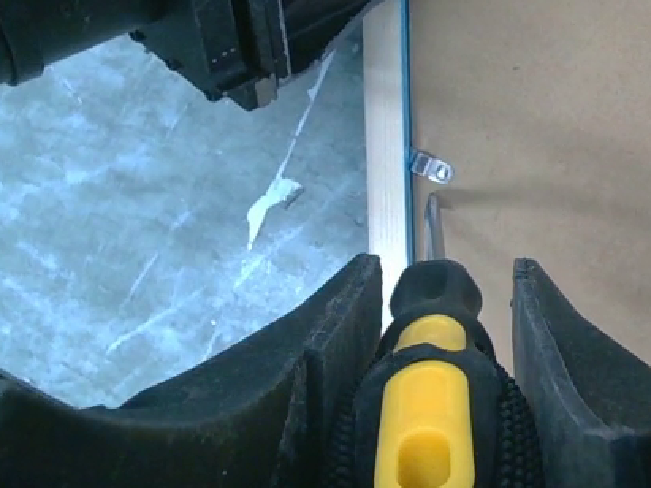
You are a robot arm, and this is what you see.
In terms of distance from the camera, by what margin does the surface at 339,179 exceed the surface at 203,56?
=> 10.1 centimeters
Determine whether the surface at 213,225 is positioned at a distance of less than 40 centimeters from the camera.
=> Yes
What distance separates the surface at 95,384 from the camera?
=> 33.2 centimeters
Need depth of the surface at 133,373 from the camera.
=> 32.5 centimeters
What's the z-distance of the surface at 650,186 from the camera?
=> 23.8 centimeters
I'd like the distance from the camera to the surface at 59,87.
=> 32.2 centimeters
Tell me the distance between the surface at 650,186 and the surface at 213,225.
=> 17.9 centimeters
